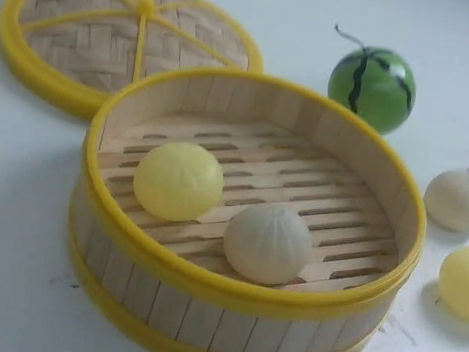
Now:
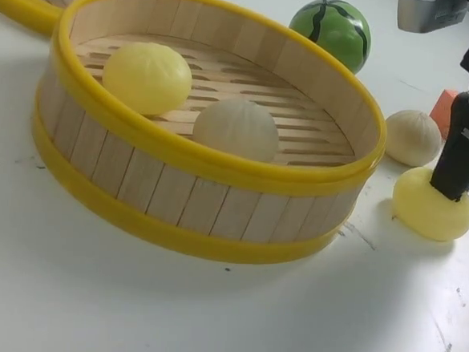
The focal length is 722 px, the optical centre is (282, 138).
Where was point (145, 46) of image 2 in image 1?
[174, 151]
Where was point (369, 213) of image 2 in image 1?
[413, 299]
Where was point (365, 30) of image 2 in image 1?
[408, 80]
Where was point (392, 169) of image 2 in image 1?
[439, 238]
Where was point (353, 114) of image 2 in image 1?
[393, 193]
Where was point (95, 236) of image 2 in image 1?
out of view
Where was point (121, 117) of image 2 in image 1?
[146, 253]
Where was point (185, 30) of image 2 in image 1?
[220, 104]
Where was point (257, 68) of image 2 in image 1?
[295, 137]
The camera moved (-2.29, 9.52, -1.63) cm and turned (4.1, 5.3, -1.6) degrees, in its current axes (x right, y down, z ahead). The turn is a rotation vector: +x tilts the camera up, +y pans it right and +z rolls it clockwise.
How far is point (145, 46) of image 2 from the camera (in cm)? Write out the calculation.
Same point in image 1: (174, 151)
Lens distortion: small
With the camera's turn undone = (174, 151) rotated by (-4.1, -5.3, 1.6) degrees = (103, 200)
Parallax in y = 200 - 46 = 154 px
Pixels from centre = 200 - 138 = 62 px
Depth = (focal length · move down - pixels from centre · move ahead) / parallax = (722 · 9.52 - 62 · (-1.63)) / 154 = (6873.44 - (-101.06)) / 154 = 6974.5 / 154 = 45.3 cm
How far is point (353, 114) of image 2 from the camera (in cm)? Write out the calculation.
Same point in image 1: (393, 193)
Lens distortion: small
With the camera's turn undone = (393, 193) rotated by (-4.1, -5.3, 1.6) degrees = (324, 247)
Parallax in y = 247 - 114 = 133 px
Pixels from centre = 247 - 138 = 109 px
Depth = (focal length · move down - pixels from centre · move ahead) / parallax = (722 · 9.52 - 109 · (-1.63)) / 133 = (6873.44 - (-177.67)) / 133 = 7051.11 / 133 = 53.0 cm
